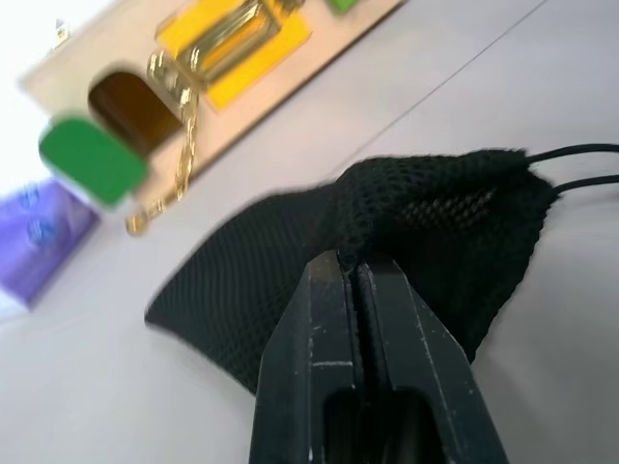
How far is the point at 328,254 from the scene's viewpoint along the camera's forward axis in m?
0.08

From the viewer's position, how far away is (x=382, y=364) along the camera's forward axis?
6.1 cm

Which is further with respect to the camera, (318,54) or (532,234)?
(318,54)

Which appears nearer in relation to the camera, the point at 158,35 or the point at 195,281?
the point at 195,281

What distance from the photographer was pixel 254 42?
321 mm

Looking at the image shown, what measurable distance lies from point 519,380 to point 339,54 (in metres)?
0.33

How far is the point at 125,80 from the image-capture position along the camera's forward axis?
0.967ft

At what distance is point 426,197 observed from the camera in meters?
0.10

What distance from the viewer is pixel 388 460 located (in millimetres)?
61

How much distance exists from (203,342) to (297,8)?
28.6cm

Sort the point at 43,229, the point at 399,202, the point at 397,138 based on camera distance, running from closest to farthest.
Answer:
the point at 399,202, the point at 397,138, the point at 43,229

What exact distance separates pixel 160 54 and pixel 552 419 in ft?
1.03

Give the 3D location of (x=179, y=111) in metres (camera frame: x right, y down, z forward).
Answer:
(-0.101, -0.095, 0.318)

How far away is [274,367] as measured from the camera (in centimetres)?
6.1

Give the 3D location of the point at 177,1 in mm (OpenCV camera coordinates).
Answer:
(-94, -165, 288)

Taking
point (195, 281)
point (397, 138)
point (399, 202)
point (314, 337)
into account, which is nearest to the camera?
point (314, 337)

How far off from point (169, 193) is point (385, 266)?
291mm

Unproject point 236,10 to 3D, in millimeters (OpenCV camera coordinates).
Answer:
(-55, -168, 306)

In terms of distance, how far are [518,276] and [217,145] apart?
283 millimetres

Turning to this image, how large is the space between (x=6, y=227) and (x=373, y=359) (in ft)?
1.24

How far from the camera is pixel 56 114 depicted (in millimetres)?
284

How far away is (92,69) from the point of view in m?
0.28
